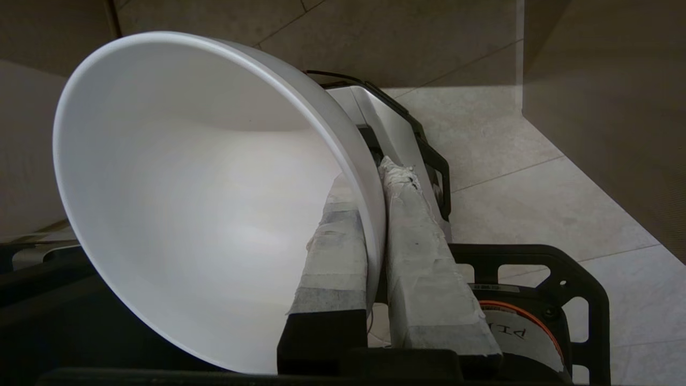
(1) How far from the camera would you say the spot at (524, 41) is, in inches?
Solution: about 34.5 in
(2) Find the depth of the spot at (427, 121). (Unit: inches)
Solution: about 40.5 in
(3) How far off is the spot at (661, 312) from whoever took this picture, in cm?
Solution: about 104.4 cm
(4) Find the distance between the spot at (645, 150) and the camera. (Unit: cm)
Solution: about 31.0 cm
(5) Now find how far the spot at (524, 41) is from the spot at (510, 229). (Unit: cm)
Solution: about 54.5 cm
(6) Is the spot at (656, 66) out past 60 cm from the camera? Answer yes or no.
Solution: no
